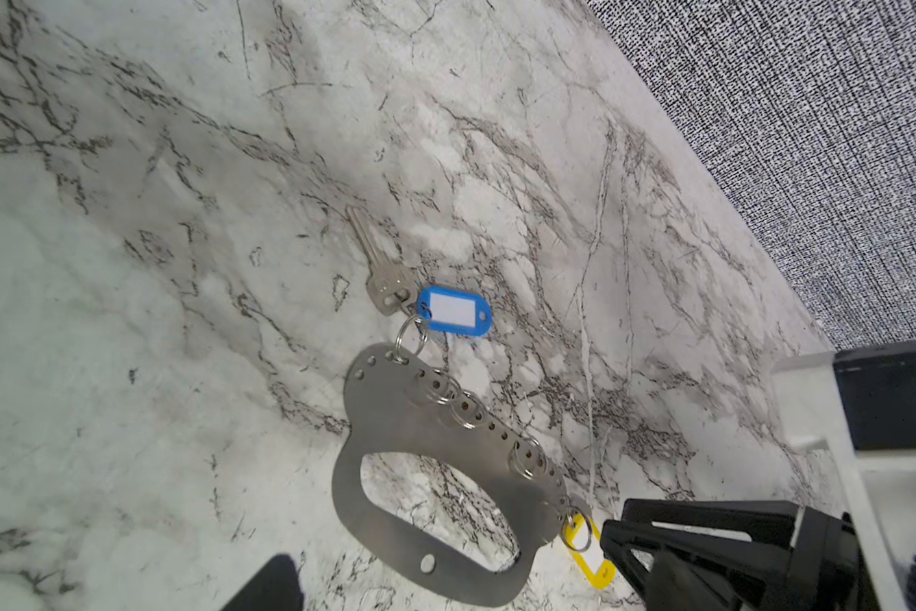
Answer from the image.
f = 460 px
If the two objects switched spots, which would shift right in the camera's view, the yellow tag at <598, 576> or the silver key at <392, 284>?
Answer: the silver key
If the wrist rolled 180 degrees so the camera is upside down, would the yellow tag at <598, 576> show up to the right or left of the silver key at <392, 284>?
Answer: left
